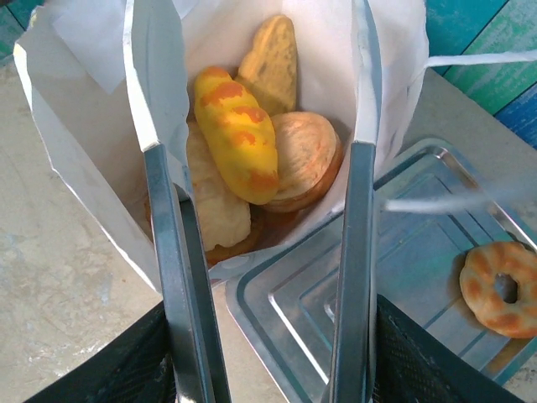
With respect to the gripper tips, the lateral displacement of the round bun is 2 cm to the right.
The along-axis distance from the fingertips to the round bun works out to 17 cm.
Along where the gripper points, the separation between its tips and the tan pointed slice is 23 cm.
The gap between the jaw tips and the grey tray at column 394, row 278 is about 32 cm.
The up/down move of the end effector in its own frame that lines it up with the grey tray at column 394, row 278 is 18 cm down.
